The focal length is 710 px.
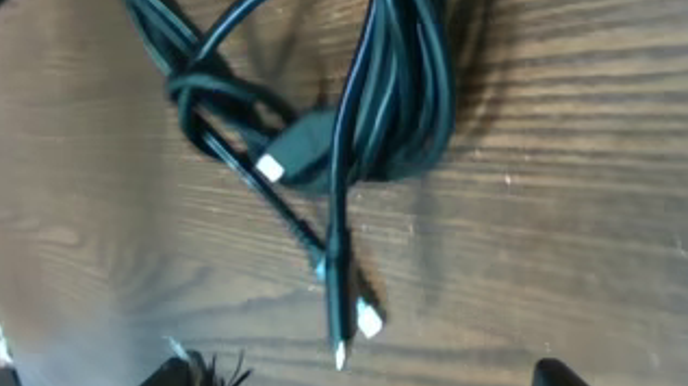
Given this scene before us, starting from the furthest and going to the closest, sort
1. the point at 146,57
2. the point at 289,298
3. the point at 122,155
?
the point at 122,155, the point at 146,57, the point at 289,298

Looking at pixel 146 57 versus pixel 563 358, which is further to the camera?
pixel 146 57

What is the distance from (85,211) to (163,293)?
0.101 meters

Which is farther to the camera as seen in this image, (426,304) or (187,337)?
(187,337)

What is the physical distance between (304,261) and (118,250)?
0.203m

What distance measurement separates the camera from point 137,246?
394 millimetres

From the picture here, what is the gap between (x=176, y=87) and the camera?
0.701 feet

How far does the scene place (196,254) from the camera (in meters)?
0.333

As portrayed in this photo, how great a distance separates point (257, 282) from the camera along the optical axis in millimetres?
294

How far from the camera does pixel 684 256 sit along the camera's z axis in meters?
0.140

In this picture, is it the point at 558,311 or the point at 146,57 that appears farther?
the point at 146,57

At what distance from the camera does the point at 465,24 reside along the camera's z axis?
0.163 meters

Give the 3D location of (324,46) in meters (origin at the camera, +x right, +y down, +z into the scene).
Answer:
(-0.006, -0.043, 0.206)

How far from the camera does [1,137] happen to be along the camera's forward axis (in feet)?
1.830

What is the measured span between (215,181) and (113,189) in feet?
0.404

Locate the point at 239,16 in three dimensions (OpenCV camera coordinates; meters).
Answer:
(-0.028, -0.048, 0.190)

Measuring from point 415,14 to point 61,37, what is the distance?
0.945ft

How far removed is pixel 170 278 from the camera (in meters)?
0.371

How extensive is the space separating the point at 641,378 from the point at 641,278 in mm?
26

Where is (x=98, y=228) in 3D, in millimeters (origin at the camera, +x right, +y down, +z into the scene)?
(-147, 21, 436)

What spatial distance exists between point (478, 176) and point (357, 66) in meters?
0.045

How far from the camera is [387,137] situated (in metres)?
0.164

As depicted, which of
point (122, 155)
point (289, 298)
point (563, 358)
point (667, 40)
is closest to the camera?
point (667, 40)
